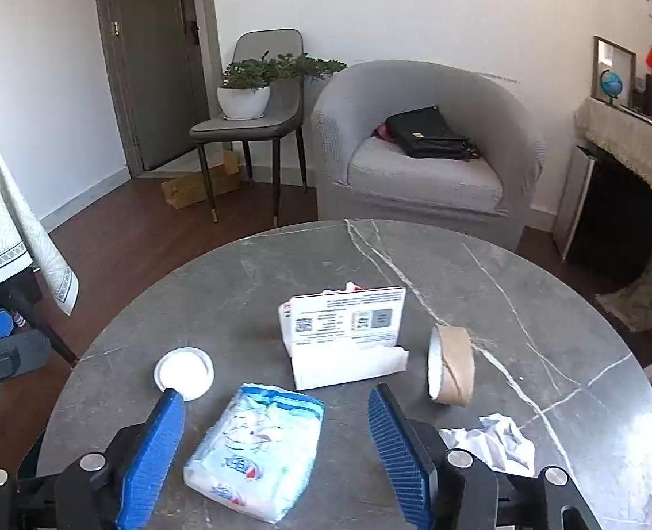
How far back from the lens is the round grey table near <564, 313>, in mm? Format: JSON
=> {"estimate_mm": 278}
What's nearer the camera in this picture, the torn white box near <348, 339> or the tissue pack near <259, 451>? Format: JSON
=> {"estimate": "tissue pack"}
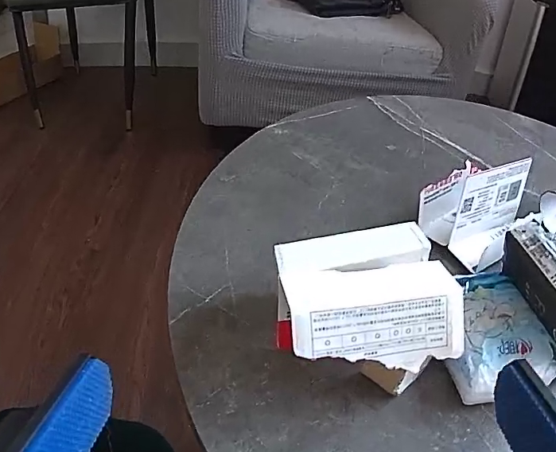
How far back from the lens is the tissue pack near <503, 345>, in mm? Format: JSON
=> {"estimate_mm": 214}
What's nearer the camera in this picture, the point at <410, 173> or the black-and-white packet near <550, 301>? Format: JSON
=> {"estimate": "black-and-white packet near <550, 301>"}
